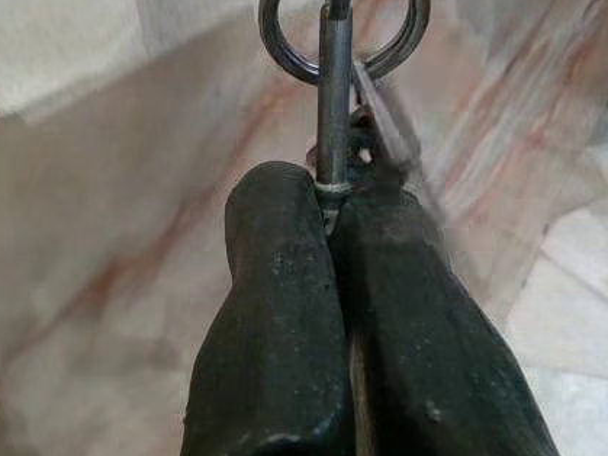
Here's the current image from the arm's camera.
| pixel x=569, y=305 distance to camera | 1066 millimeters |
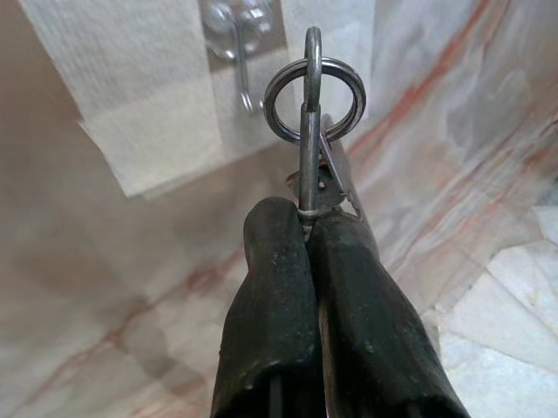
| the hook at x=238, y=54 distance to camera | 99 millimeters |
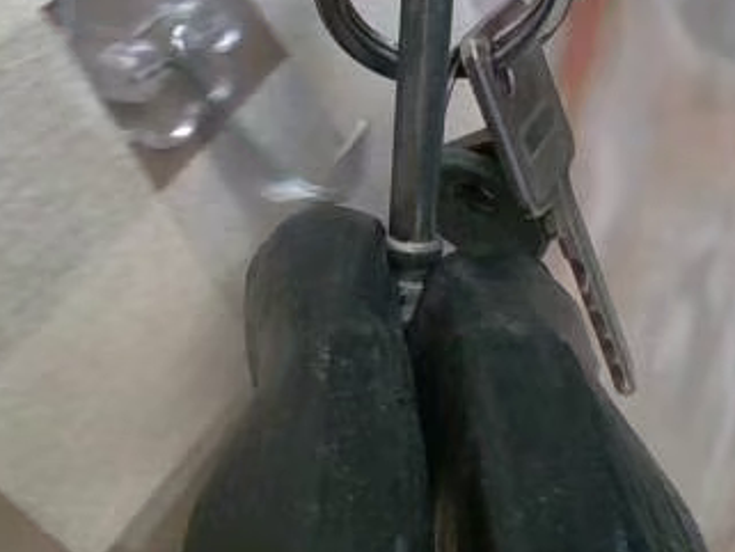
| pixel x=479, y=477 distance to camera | 64 millimeters |
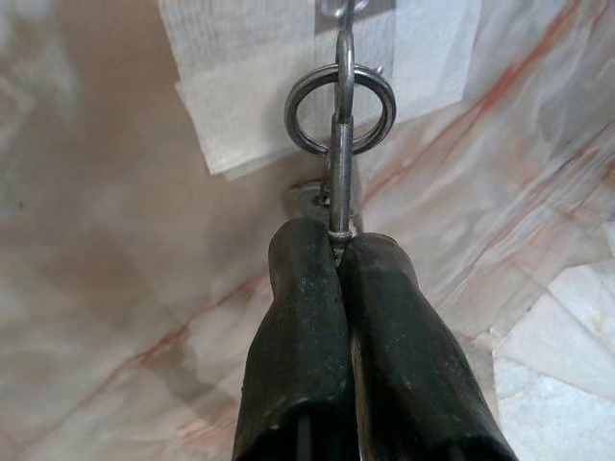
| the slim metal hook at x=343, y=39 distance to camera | 96 millimeters |
